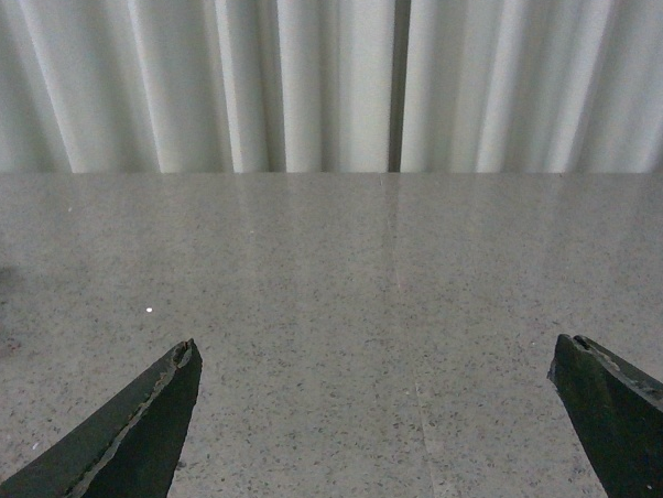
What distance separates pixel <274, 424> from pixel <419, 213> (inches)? 13.8 inches
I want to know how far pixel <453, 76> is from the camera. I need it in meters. 0.651 meters
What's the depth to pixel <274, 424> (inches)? 10.8 inches
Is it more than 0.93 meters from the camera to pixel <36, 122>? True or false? false
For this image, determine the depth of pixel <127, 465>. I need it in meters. 0.070 meters
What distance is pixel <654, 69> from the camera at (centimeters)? 62.8 centimeters
